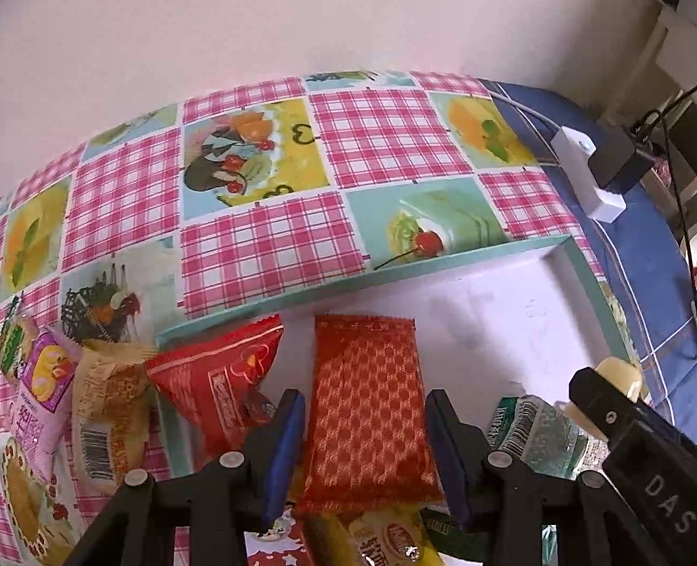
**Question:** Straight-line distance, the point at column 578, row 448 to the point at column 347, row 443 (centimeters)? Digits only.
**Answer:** 14.7

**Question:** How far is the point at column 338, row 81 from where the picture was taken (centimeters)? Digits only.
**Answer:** 29.5

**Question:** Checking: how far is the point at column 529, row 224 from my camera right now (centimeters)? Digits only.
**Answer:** 24.7

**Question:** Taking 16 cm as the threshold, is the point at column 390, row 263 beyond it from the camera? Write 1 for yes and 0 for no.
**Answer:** 1

